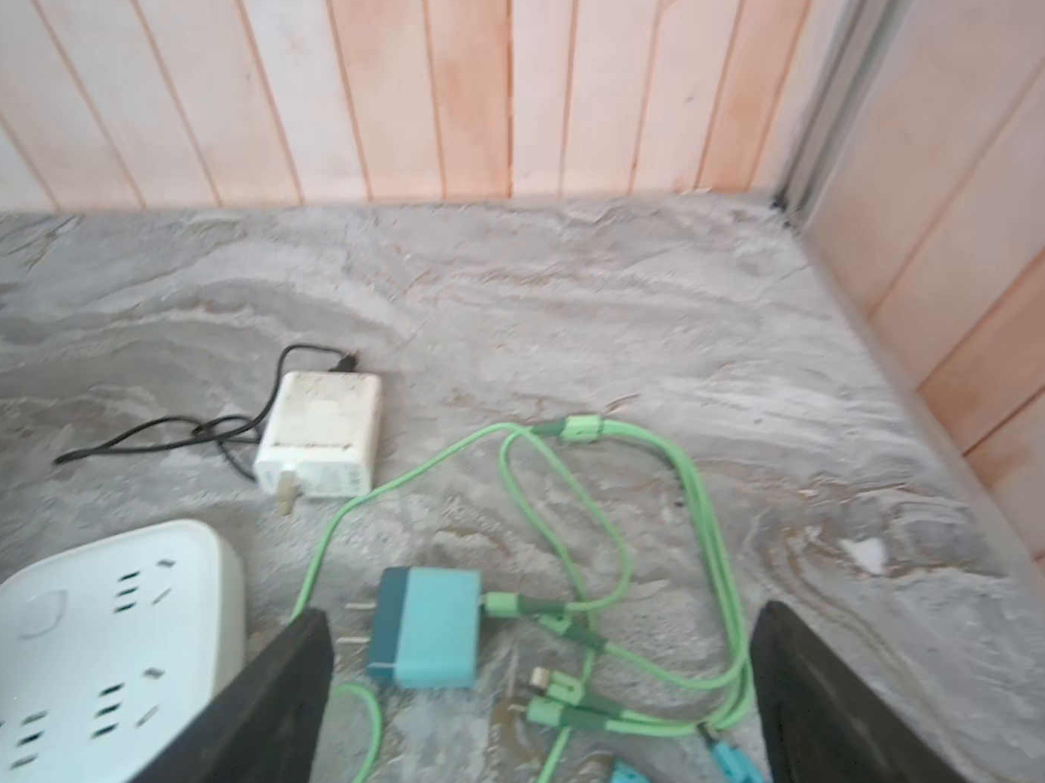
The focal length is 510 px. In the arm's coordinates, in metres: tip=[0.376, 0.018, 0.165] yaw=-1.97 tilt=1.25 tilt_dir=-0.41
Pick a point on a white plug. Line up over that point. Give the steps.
White plug: at (319, 438)
Spot straight below the gripper: (525, 766)
Error right in the picture ≈ -0.106 m
Error up in the picture ≈ 0.122 m
Picture right, in the arm's axes = (cos(yaw), sin(yaw)) = (cos(-1.97), sin(-1.97)) = (-0.389, -0.921)
Picture up, in the arm's axes = (-sin(yaw), cos(yaw)) = (0.921, -0.389)
Move = error right · picture right + error up · picture up = -0.106 · (-0.389, -0.921) + 0.122 · (0.921, -0.389) = (0.154, 0.050) m
Goal = tip + move = (0.376, 0.018) + (0.154, 0.050) = (0.530, 0.068) m
Length of the move = √(0.154² + 0.050²) = 0.162 m
Lined up to begin with (within 0.02 m)? 0.162 ≥ 0.02, so no
